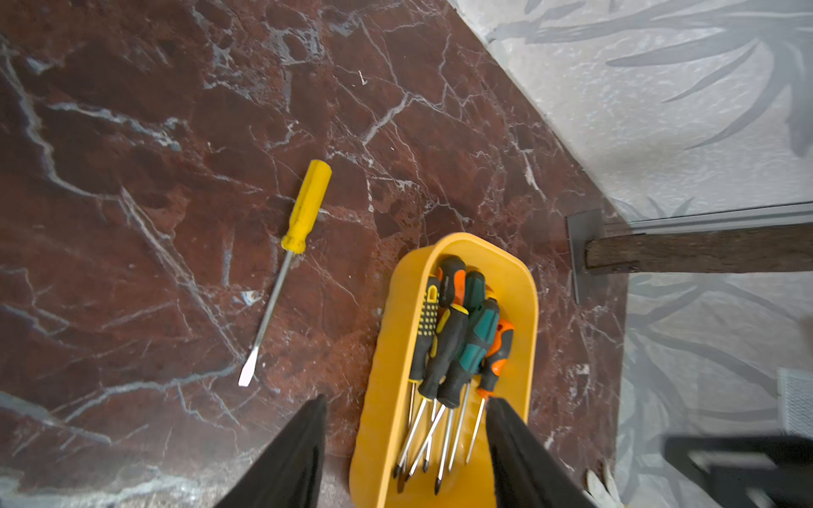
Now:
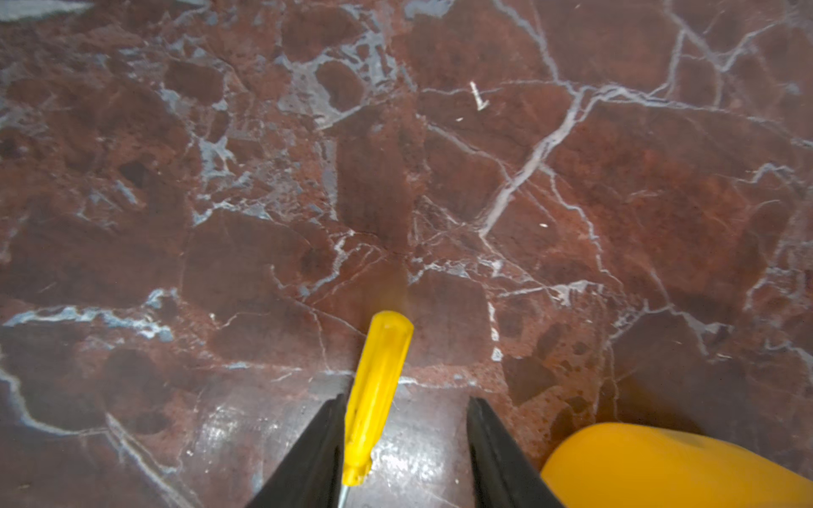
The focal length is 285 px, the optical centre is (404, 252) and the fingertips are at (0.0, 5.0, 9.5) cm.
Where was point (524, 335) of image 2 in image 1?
[384, 201]
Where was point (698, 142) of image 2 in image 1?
[454, 132]
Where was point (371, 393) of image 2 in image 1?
[310, 196]
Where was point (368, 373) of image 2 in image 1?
[309, 184]
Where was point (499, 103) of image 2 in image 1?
[372, 85]
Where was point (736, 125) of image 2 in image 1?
[468, 130]
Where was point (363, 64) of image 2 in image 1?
[307, 42]
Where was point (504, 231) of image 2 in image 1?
[374, 146]
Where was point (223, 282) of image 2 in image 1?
[218, 126]
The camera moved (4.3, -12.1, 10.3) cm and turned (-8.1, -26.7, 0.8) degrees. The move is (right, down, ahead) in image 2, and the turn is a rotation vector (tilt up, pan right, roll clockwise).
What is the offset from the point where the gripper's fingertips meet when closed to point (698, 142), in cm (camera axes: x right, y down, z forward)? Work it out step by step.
Same point in image 1: (454, 132)
Lens distortion: small, but non-square pixels can throw off triangulation
Depth ≈ 14.8 cm
Right of the camera ≈ 15.3 cm
Down from the camera ≈ -5.4 cm
Offset = (right, down, depth) − fingertips = (15.3, -5.4, 14.8) − (0.0, 5.0, 9.5) = (15.3, -10.4, 5.3) cm
Between the fingers? no
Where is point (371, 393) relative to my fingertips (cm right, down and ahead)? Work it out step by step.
Same point in image 1: (310, 196)
Lens distortion: small
Corrected for the turn = (310, 196) rotated by (8.1, 26.7, -0.8) degrees = (445, 156)
Shift in y = 156 − 393 = -237 px
Pixels from centre = 156 − 252 = -96 px
Depth = (focal length × move down − pixels from centre × move ahead) / shift = (285 × (-12.1) − (-96) × 10.3) / (-237) = (-3448.5 − (-988.8)) / (-237) = -2459.7 / (-237) = 10.4 cm
Right of the camera ≈ -1.2 cm
Down from the camera ≈ 4.8 cm
Offset = (right, down, depth) − fingertips = (-1.2, 4.8, 10.4) − (0.0, 5.0, 9.5) = (-1.2, -0.2, 0.9) cm
Between the fingers? maybe
